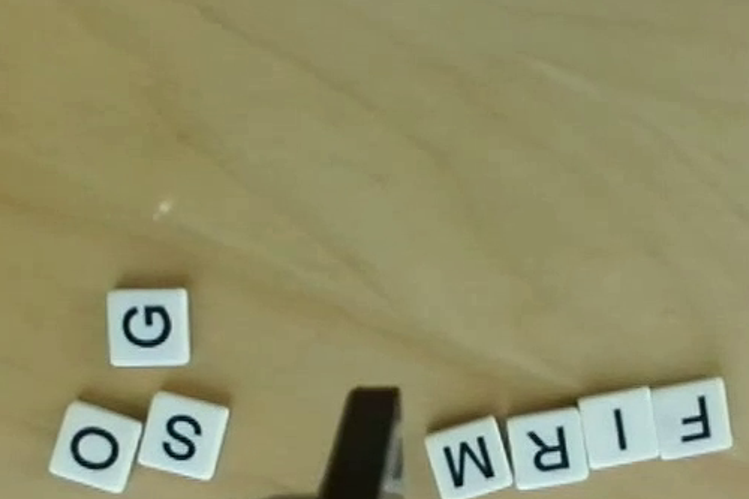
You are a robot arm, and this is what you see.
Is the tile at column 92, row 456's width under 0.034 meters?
yes

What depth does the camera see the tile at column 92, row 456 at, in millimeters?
Close to 272 millimeters.

